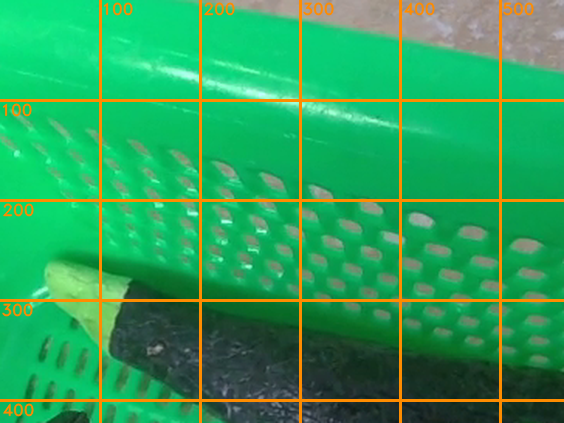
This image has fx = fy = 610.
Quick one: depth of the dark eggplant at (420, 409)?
12.1 cm

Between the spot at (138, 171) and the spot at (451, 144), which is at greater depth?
the spot at (138, 171)

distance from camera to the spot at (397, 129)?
7.3 cm

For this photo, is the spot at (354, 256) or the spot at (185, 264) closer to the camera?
the spot at (354, 256)

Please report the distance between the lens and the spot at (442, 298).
11.4 cm

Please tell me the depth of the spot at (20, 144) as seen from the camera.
11.4 cm

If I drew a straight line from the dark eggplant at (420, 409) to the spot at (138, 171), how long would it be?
7.2 cm

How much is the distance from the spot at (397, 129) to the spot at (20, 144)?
7.5 cm

